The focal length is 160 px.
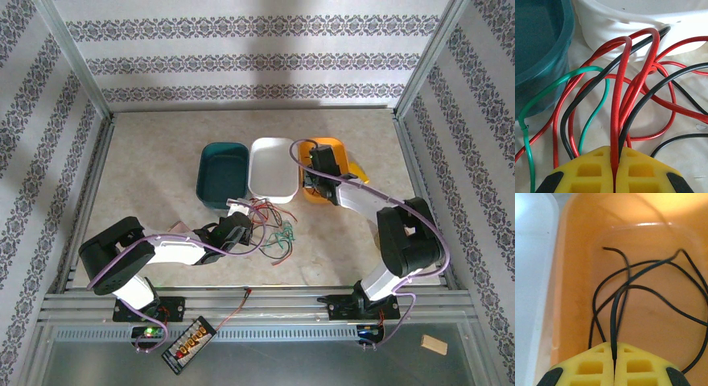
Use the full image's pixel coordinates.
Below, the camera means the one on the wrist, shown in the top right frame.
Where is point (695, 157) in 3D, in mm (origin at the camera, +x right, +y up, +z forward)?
(70, -51, 130)

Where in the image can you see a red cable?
(617,104)

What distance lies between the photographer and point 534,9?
17.3 cm

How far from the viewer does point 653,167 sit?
0.223 feet

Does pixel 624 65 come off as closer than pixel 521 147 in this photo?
Yes

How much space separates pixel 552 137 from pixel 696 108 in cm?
13.2

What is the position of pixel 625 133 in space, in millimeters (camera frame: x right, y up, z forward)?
(6, -17, 74)

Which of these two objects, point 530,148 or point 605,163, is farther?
point 530,148

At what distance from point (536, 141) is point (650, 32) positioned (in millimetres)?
113

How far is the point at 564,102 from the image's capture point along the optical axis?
0.138 meters

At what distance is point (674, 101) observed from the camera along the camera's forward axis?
0.143 m

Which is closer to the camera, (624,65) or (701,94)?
(624,65)

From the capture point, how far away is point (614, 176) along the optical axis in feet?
0.219

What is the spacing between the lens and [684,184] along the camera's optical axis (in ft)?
0.185

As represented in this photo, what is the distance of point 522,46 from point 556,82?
3.47 inches

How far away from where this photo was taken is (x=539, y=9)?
174 mm

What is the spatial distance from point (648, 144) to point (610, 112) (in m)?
0.043

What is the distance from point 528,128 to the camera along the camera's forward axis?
12.5 centimetres
